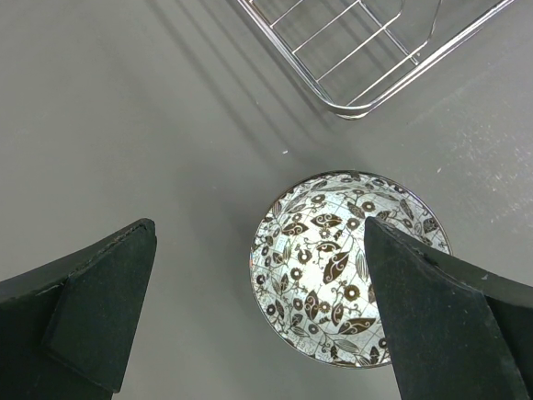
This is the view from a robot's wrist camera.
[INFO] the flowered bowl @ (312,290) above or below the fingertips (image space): below
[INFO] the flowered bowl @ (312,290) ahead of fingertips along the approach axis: 2.2 cm
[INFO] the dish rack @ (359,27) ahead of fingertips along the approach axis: 20.4 cm
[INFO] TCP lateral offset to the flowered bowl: 3.9 cm right
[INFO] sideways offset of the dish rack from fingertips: 8.3 cm right
